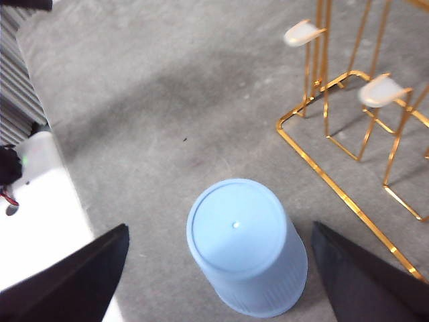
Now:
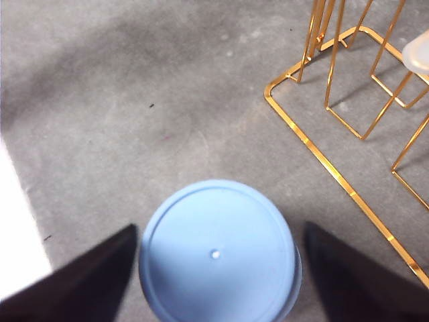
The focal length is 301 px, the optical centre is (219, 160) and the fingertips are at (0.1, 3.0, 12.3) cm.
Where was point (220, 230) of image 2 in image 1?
[240, 210]
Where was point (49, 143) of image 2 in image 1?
[104, 172]
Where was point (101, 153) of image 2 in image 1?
[145, 178]
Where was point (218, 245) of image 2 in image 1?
[236, 219]
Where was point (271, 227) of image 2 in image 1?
[270, 206]
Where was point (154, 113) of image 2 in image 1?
[187, 145]
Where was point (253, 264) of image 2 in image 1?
[262, 229]
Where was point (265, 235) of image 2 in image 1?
[266, 210]
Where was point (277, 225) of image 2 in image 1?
[275, 205]
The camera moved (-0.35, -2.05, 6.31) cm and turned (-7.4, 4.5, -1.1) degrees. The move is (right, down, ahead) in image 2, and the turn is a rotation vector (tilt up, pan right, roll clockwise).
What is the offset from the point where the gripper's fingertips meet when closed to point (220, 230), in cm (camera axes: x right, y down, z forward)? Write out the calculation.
Same point in image 1: (240, 210)
Lens distortion: small
Corrected for the turn = (240, 210) rotated by (7.4, -4.5, 1.1) degrees = (216, 171)
Disparity in y = 171 - 230 = -59 px
Pixels from centre = 171 - 160 = 11 px
Depth = (focal length * move down - pixels from centre * move ahead) / disparity = (301 * (-2.05) - 11 * 6.31) / (-59) = (-617.05 - 69.41) / (-59) = -686.46 / (-59) = 11.6 cm
Right of the camera = (x - centre x) * depth / focal length = (220 - 219) * 11.6 / 301 = 0.0 cm
Down from the camera = (y - centre y) * depth / focal length = (230 - 160) * 11.6 / 301 = 2.7 cm
From the fingertips = (right, down, depth) - fingertips = (0.0, 2.7, 11.6) - (0.1, 3.0, 12.3) = (-0.1, -0.3, -0.7) cm
Between the fingers? yes
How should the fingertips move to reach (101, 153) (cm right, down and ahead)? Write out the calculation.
Same point in image 1: (145, 178)
Lens distortion: small
Corrected for the turn = (145, 178) rotated by (7.4, -4.5, 1.1) degrees = (119, 137)
Disparity in x = 119 - 101 = 18 px
Pixels from centre = 119 - 219 = -100 px
Depth = (focal length * move right - pixels from centre * move ahead) / disparity = (301 * (-0.35) - (-100) * 6.31) / 18 = (-105.35 - (-631)) / 18 = 525.65 / 18 = 29.2 cm
Right of the camera = (x - centre x) * depth / focal length = (101 - 219) * 29.2 / 301 = -11.4 cm
Down from the camera = (y - centre y) * depth / focal length = (153 - 160) * 29.2 / 301 = -0.7 cm
From the fingertips = (right, down, depth) - fingertips = (-11.4, -0.7, 29.2) - (0.1, 3.0, 12.3) = (-11.5, -3.7, 16.9) cm
Between the fingers? no
